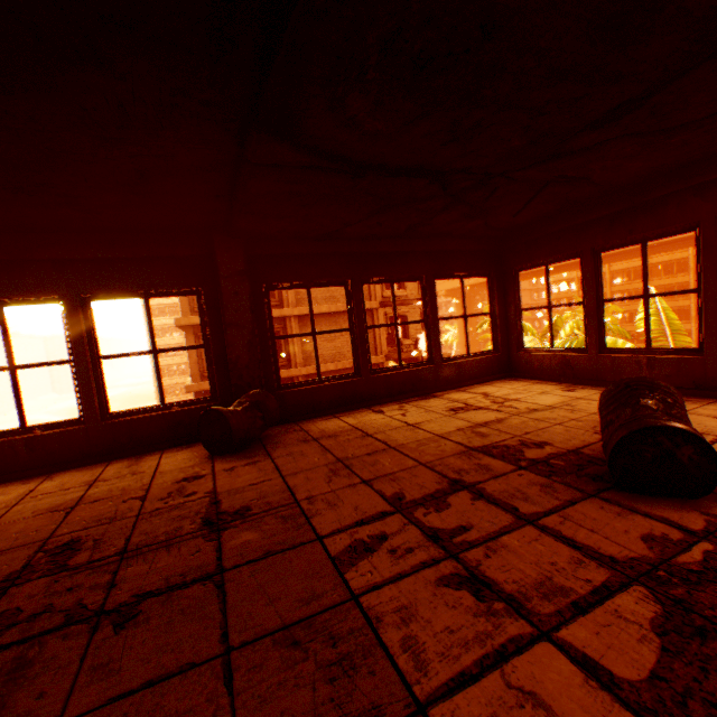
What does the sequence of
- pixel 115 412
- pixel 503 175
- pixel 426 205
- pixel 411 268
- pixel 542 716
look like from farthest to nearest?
pixel 411 268 > pixel 115 412 > pixel 426 205 > pixel 503 175 > pixel 542 716

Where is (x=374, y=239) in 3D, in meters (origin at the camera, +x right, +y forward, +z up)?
(0.25, 5.46, 1.82)

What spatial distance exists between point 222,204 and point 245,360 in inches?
76.6

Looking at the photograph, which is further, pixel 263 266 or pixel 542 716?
pixel 263 266

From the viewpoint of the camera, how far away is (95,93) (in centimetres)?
194

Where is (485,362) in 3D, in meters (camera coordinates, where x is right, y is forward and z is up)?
(2.36, 6.66, -0.07)

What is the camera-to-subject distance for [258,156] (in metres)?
2.63

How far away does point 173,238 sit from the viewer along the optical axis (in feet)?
14.6

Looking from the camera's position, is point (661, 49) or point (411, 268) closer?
point (661, 49)

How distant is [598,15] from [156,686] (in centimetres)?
351

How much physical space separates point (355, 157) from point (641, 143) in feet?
8.59

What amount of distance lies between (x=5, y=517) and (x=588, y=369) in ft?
23.0

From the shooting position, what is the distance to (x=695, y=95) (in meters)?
2.56

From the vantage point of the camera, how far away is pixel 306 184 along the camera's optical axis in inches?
125

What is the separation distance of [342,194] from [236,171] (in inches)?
38.4

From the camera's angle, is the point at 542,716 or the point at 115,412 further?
the point at 115,412

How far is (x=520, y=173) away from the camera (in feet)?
11.8

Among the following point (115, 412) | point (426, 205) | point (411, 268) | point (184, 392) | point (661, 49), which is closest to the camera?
point (661, 49)

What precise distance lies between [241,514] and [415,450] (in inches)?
65.2

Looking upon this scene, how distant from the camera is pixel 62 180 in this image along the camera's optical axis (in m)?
2.84

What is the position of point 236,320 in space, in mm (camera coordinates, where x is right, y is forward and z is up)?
(-1601, 4723, 494)

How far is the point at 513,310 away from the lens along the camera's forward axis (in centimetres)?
664

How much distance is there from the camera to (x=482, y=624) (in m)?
1.44
